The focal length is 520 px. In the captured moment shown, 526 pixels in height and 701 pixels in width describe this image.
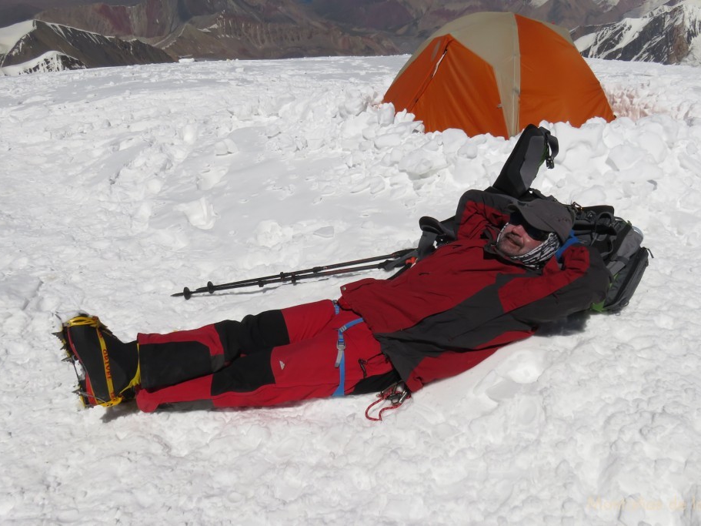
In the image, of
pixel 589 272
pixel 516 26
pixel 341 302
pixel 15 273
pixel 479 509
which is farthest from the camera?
pixel 516 26

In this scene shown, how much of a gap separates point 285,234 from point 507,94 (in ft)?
11.8

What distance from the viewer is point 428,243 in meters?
3.64

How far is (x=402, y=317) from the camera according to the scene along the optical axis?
2918 mm

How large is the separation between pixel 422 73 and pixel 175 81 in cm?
641

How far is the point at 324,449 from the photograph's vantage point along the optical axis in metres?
2.60

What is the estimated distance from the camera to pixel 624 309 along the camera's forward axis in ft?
10.5

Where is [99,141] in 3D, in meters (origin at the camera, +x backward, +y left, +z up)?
(-7.62, 3.65, 1.77)

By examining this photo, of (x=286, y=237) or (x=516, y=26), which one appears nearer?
(x=286, y=237)

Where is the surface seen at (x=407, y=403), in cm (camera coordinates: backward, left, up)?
(-280, -31, -76)

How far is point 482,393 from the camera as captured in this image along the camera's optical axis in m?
2.70

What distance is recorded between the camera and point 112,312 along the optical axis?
392cm

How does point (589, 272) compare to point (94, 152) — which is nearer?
point (589, 272)

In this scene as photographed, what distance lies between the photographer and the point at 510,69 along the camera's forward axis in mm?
6555

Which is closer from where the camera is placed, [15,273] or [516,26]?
[15,273]

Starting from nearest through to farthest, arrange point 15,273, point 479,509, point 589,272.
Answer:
point 479,509 < point 589,272 < point 15,273

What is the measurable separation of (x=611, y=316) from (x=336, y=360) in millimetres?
1709

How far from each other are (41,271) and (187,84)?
7364 mm

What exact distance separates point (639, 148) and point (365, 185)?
2660mm

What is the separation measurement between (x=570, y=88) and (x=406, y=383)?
5.59 meters

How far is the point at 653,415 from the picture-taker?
2.33 meters

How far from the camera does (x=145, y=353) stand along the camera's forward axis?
2.71 metres

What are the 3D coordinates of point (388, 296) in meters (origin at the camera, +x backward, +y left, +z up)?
(-3.01, -0.22, -0.20)
